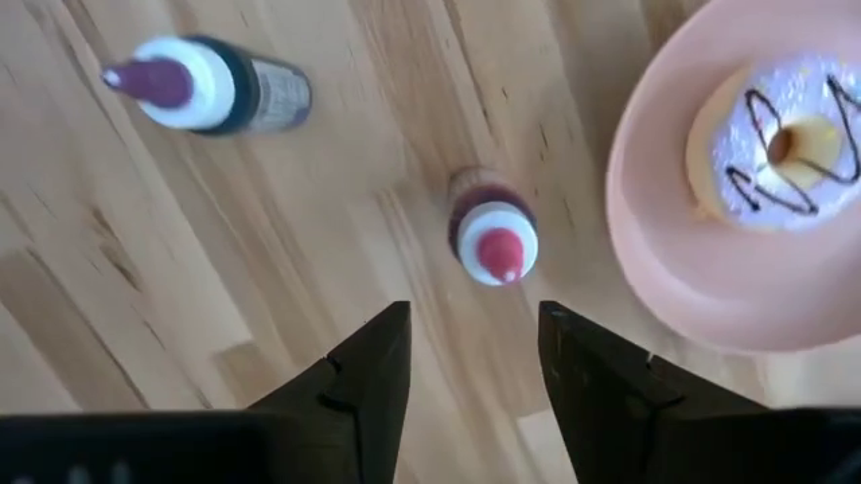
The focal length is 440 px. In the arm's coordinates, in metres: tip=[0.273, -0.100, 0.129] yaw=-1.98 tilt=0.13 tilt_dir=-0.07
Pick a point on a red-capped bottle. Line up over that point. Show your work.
Red-capped bottle: at (494, 242)
Going straight down, the gripper lands at: (473, 271)
Gap right in the image: about 0.006 m
Gap up in the image: about 0.010 m
Image right, in the arm's axes = (cos(yaw), sin(yaw)) = (cos(-1.98), sin(-1.98)) = (-0.398, -0.917)
Image up, in the arm's axes = (-sin(yaw), cos(yaw)) = (0.917, -0.398)
Move = gap right * image right + gap up * image up = 0.006 * (-0.398, -0.917) + 0.010 * (0.917, -0.398) = (0.007, -0.009) m
Target = tip + move = (0.273, -0.100) + (0.007, -0.009) = (0.280, -0.109) m
Distance to move = sqrt(0.007^2 + (-0.009)^2) = 0.011 m
Lined up to begin with (within 0.02 m)? 0.011 < 0.02, so yes
